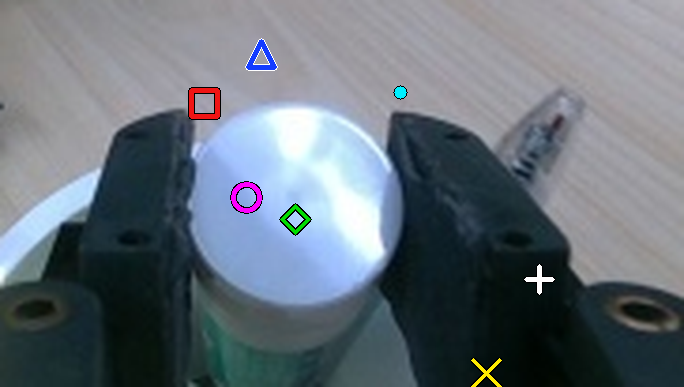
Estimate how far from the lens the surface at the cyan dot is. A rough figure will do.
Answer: about 291 millimeters
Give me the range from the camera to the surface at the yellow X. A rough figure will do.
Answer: about 80 millimeters
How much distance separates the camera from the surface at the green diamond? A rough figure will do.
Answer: about 91 millimeters
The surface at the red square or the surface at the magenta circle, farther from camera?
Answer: the surface at the red square
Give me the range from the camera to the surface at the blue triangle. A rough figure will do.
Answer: about 305 millimeters
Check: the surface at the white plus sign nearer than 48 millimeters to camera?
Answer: nope
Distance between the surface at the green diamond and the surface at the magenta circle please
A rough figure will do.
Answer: about 6 millimeters
